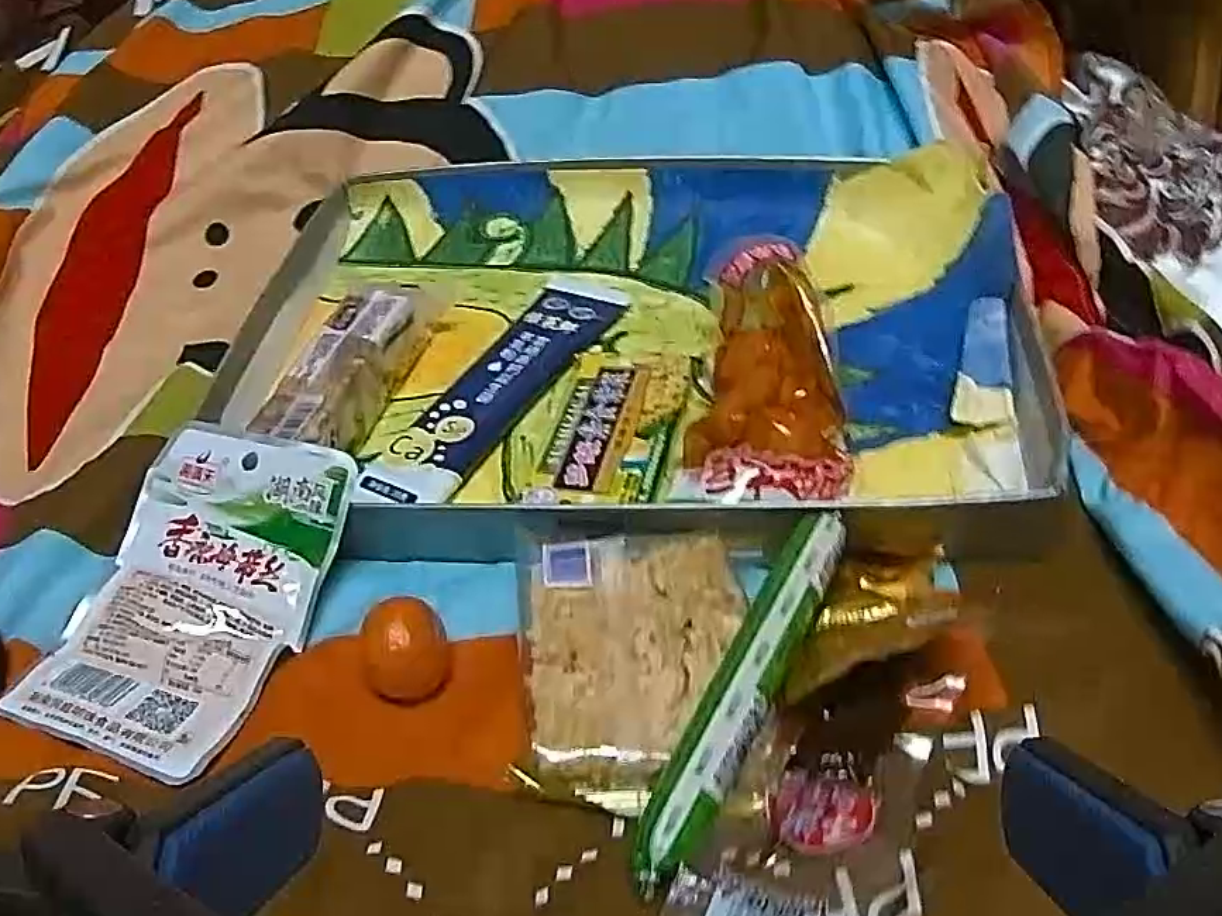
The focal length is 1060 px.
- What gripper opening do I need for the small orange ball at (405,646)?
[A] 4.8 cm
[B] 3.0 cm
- [B]
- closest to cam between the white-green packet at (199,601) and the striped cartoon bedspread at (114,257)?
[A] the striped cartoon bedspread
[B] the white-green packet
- [B]
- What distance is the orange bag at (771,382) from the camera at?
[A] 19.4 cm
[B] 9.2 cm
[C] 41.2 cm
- [C]
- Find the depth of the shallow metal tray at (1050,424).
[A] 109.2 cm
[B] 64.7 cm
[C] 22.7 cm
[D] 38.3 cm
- [D]
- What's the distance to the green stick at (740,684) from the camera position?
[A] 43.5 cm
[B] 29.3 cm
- [B]
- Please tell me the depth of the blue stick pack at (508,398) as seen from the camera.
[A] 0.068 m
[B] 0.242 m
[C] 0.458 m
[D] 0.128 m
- [C]
